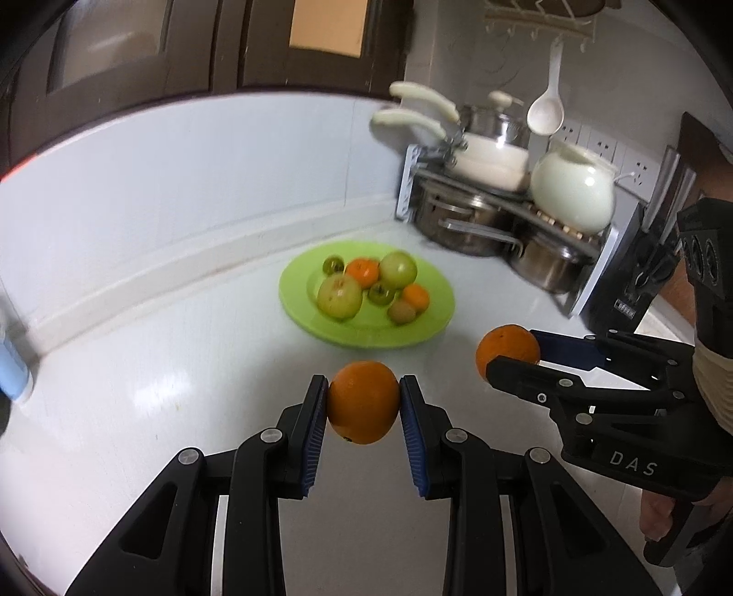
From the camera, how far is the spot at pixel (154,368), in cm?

22.9

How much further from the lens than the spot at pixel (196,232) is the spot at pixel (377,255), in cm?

9.4

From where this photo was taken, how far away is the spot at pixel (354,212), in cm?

48.9

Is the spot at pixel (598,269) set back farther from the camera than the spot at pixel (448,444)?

yep

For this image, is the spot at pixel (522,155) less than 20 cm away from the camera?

nope

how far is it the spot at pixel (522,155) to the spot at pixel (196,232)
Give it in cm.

53.7

